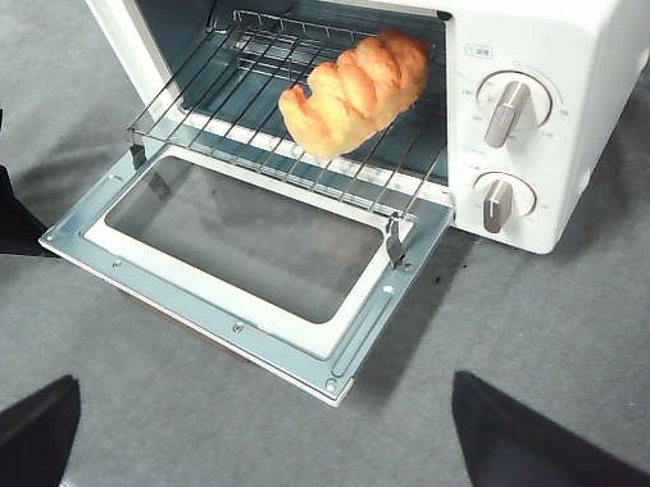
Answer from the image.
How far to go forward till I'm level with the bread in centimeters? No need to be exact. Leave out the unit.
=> 29
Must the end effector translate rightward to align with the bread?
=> yes
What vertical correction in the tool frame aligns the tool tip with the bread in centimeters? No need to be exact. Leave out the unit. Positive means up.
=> +4
